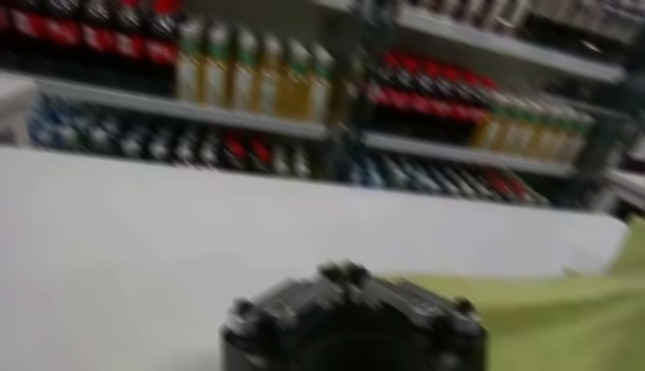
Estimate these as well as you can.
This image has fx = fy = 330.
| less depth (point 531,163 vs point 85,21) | point 85,21 |
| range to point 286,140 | 119.9 cm |
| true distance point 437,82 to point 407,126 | 16.5 cm |
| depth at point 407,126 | 109.0 cm |
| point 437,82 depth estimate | 105.3 cm |
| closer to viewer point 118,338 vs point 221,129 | point 118,338 |
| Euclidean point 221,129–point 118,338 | 98.4 cm |
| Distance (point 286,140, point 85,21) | 64.1 cm |
